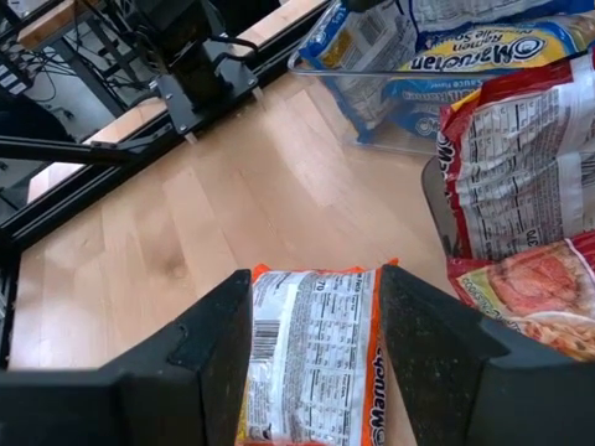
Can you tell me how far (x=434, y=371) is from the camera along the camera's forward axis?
0.254ft

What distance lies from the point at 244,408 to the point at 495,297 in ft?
0.562

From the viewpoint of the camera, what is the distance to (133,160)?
20.87 inches

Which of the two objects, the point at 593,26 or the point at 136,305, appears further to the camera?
the point at 136,305

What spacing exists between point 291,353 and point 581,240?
17.8cm

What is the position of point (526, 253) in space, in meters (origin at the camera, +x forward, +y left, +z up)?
(0.214, -0.118, -0.016)

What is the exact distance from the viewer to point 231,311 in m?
0.079

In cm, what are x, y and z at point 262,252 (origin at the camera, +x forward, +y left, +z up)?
(37.9, 3.4, -2.7)

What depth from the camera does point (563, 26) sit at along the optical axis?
29.2cm

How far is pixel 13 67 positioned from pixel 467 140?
1871mm

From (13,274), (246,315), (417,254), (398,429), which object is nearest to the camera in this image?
(246,315)

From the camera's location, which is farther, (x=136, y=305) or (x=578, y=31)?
(x=136, y=305)

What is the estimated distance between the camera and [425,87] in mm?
314

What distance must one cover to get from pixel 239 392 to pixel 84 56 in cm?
190.5

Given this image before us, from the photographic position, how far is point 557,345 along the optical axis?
0.185 m

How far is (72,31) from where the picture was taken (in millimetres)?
1505

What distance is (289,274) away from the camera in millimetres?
316
